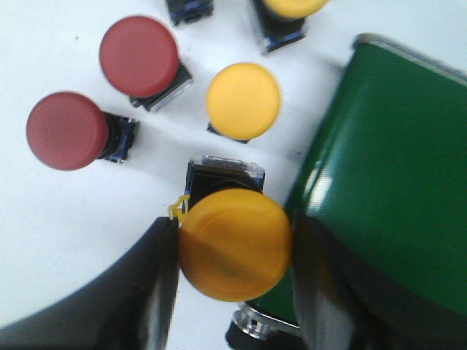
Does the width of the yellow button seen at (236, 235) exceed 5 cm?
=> No
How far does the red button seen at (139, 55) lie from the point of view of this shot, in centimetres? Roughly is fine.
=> 17 cm
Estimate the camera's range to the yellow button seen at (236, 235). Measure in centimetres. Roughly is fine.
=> 12 cm
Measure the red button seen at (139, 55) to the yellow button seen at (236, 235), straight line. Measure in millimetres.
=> 101 mm
